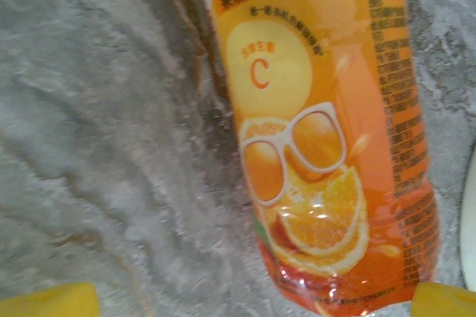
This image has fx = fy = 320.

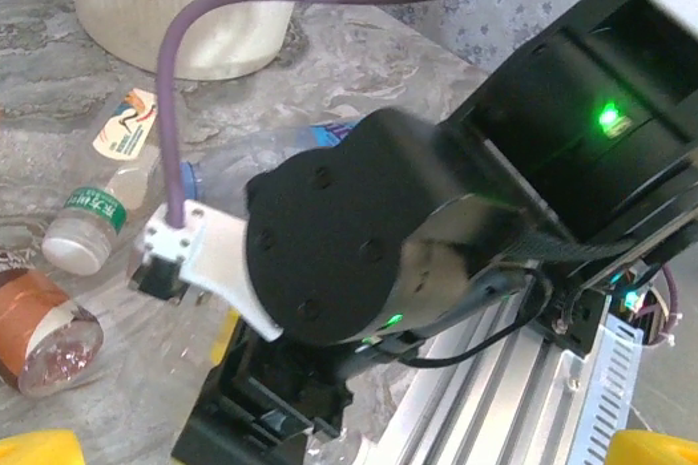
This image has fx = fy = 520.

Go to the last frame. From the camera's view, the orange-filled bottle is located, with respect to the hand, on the left.
